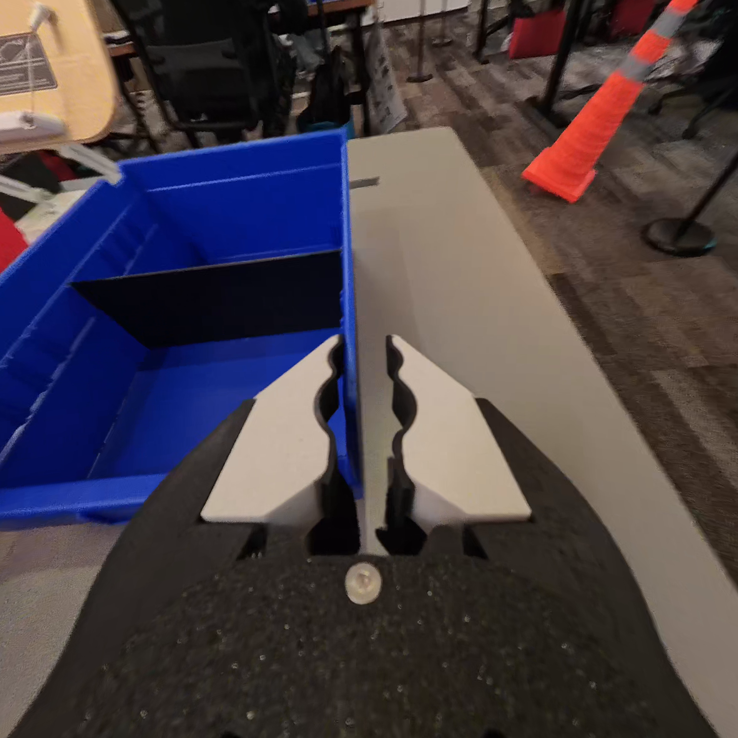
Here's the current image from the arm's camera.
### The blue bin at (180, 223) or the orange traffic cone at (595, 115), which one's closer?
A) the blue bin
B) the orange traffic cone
A) the blue bin

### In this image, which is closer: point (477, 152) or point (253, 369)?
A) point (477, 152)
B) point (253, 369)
B) point (253, 369)

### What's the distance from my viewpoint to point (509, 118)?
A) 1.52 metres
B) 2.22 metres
B) 2.22 metres

